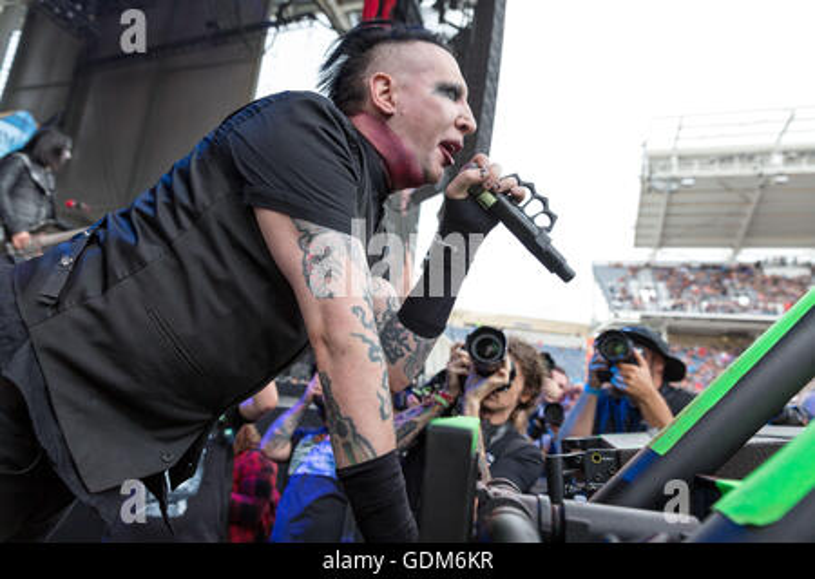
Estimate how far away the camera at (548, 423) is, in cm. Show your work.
Endpoints: (541, 403), (540, 438)
Actual size: about 21.1 cm
Size in the image = sqrt((541 - 540)^2 + (438 - 403)^2) = 35 px
Focal length: about 510 px
Distance from the camera = focal length * actual size / size in the image = 510 * 21.1 / 35 = 307.5 cm
